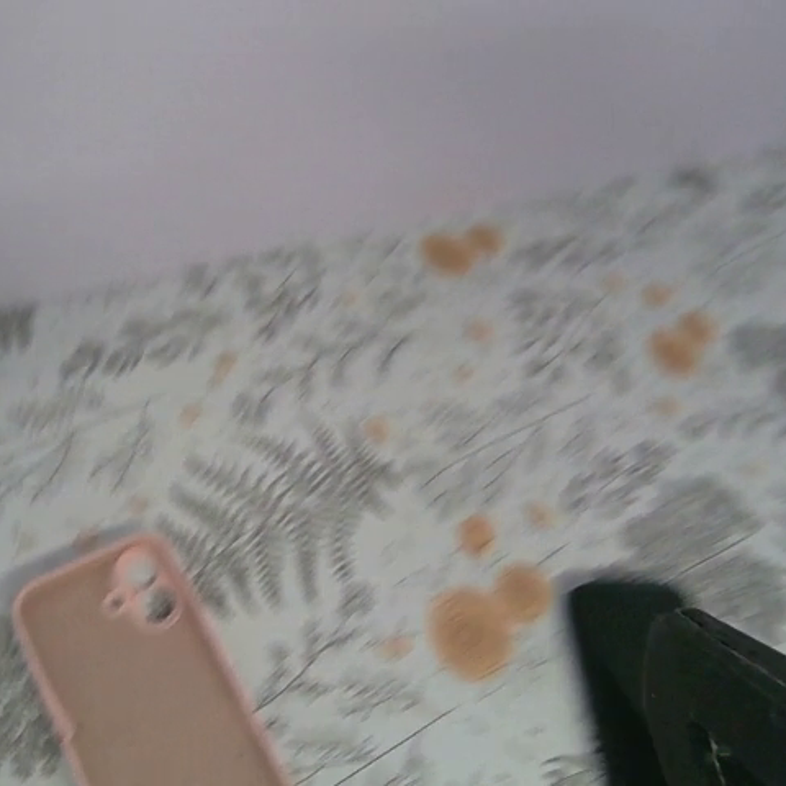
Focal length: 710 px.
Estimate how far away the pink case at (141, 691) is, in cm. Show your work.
Physical size ≈ 7.7 cm
Edge pixels: (57, 733), (222, 651)
Apparent size = sqrt((222 - 57)^2 + (733 - 651)^2) = 184 px
Depth = focal length * physical size / apparent size = 710 * 7.7 / 184 = 29.7 cm
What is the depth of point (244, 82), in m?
0.345
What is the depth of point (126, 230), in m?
0.393
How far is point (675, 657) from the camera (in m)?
0.086
